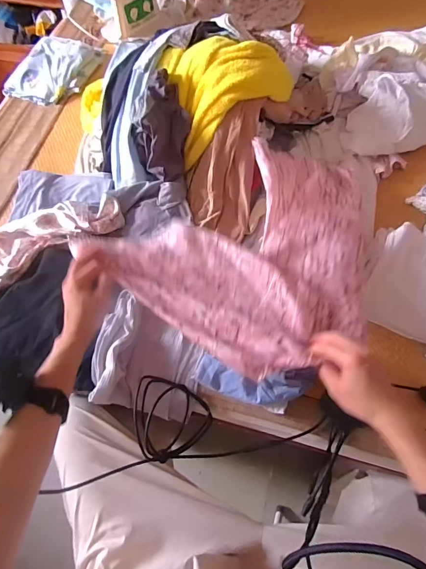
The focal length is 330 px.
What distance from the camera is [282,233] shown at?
1.970ft

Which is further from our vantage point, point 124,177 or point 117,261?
point 124,177

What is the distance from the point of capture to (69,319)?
463mm

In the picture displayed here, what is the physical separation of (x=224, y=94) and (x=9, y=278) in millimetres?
559

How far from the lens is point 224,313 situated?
0.461m

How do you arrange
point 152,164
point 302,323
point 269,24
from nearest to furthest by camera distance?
1. point 302,323
2. point 152,164
3. point 269,24

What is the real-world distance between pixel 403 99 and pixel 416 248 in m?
0.330

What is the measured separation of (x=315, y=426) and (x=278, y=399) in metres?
0.082

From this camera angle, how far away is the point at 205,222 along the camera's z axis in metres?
0.709

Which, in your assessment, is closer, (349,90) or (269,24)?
(349,90)

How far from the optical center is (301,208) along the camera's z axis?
24.67 inches

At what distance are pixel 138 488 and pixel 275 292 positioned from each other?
0.372 metres

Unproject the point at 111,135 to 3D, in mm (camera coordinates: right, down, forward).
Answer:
(-221, -324, 736)

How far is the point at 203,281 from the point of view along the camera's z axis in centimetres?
53.5

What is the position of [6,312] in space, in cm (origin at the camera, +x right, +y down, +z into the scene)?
(-40.7, 5.6, 65.8)

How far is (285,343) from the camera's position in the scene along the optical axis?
0.440m

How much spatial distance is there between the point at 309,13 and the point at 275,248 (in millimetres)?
1077

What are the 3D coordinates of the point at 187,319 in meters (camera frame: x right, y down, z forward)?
(-0.036, 0.049, 0.468)

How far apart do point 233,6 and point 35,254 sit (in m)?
1.000

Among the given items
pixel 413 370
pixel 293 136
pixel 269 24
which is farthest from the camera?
pixel 269 24

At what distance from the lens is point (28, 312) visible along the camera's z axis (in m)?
0.656

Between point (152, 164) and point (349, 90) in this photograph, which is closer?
point (152, 164)

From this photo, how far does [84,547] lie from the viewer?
474 mm
